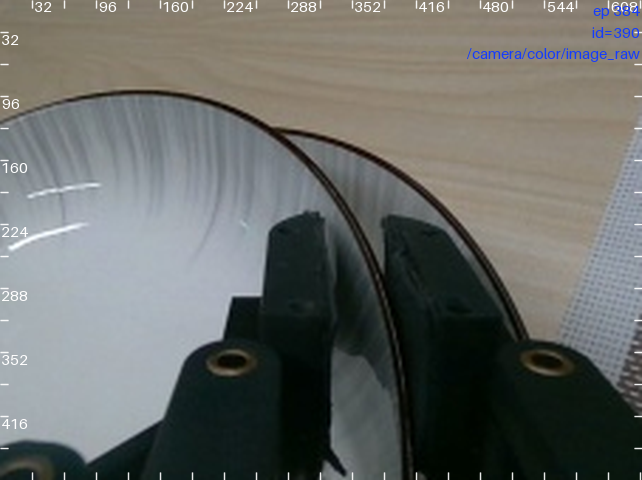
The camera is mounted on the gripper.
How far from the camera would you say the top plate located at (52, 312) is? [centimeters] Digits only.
17.3
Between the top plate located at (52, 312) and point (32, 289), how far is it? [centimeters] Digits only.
0.9
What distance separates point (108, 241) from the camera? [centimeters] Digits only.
17.1
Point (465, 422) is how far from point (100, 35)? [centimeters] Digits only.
32.0
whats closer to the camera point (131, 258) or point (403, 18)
point (131, 258)
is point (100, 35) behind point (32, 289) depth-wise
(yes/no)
Yes.
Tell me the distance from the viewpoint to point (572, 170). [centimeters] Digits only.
16.7
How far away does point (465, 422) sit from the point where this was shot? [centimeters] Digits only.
7.8
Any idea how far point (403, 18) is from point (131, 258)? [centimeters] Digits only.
14.2
